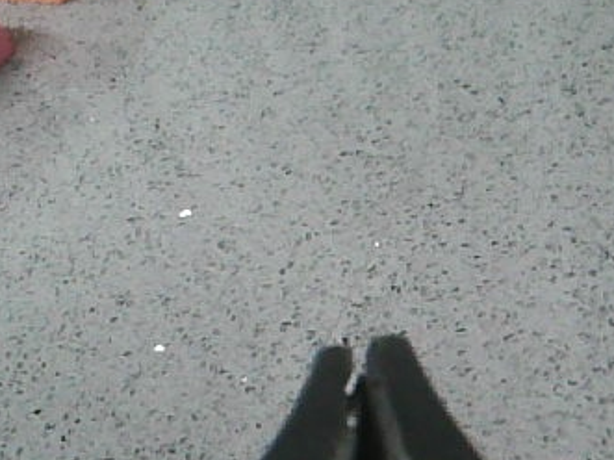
Between the point at <314, 169> and the point at <188, 10>, the one lying at greater depth is the point at <188, 10>.
Depth-wise, of the point at <75, 227> and the point at <470, 414>, the nearer is the point at <470, 414>.
The range from the camera to the point at <63, 412> is 309 mm.
From the lens, the point at <501, 78> is about 359 mm away.
The depth of the point at <342, 177> is 345 mm.
